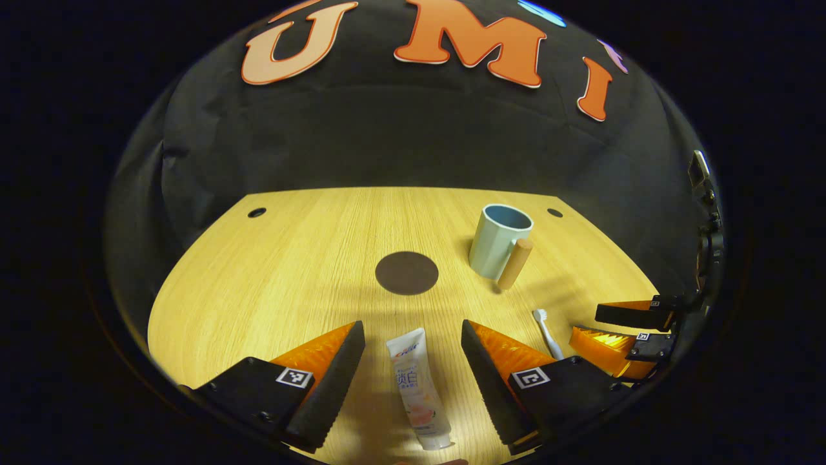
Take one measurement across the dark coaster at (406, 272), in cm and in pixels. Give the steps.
Actual size ≈ 8.0 cm
Opposite edges: (375, 273), (438, 273)
Size in the image = 438 - 375 = 63 px
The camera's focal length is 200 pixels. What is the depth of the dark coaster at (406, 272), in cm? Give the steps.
Distance = focal length · actual size / size in the image = 200 · 8.0 / 63 = 25.4 cm
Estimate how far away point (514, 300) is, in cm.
21.8
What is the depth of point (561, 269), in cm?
26.4
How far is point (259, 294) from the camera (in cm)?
19.4
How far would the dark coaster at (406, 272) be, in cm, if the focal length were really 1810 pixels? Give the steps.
Distance = focal length · actual size / size in the image = 1810 · 8.0 / 63 = 229.8 cm
